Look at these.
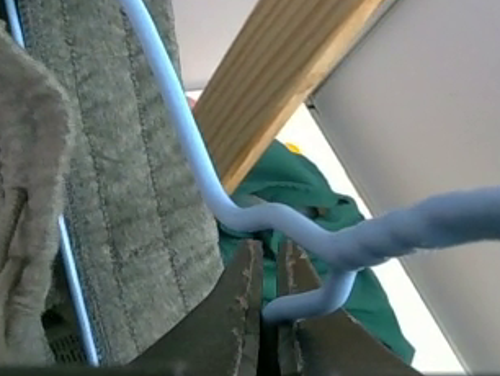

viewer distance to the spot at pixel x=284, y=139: 96 centimetres
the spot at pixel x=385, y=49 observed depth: 98 centimetres
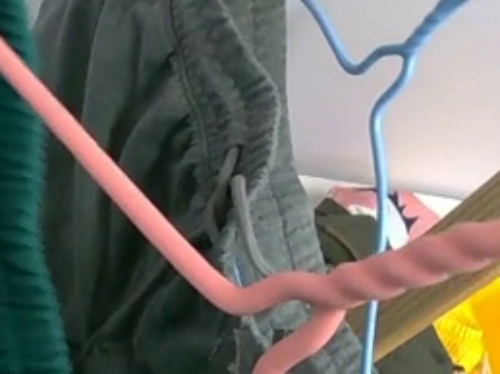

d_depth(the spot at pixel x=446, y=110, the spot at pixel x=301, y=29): 15 centimetres
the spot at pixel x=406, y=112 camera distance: 83 centimetres
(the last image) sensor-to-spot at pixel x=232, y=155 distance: 34 centimetres
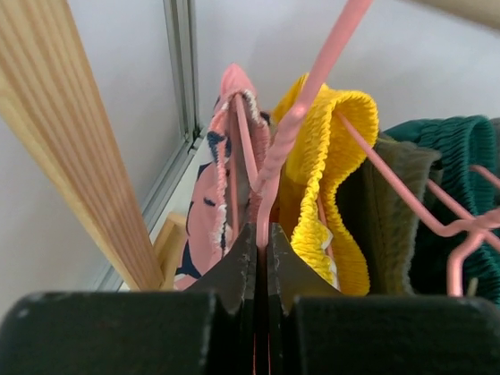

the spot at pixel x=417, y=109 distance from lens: 47 centimetres
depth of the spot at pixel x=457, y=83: 41 centimetres
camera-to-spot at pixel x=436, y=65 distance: 41 centimetres
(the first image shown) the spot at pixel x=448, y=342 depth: 91 centimetres
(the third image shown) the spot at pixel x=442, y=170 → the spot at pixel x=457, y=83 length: 25 centimetres
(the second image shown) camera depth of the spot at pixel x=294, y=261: 33 centimetres
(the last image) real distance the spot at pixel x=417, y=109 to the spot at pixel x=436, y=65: 8 centimetres
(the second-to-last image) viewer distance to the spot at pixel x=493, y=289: 89 centimetres
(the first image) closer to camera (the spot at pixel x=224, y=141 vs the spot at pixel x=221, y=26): the spot at pixel x=224, y=141
